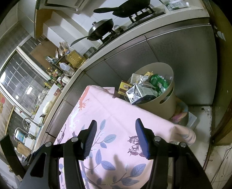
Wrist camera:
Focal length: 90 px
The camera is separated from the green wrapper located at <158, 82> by 11.9 inches.
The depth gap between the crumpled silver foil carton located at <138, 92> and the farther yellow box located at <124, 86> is 4.3 inches.
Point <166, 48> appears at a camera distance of 14.6 inches.
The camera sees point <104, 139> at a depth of 10.2 inches.
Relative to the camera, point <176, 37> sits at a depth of 11.6 inches.
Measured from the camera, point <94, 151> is 9.9 inches away.
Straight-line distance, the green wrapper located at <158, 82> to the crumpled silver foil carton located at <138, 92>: 4.4 inches.
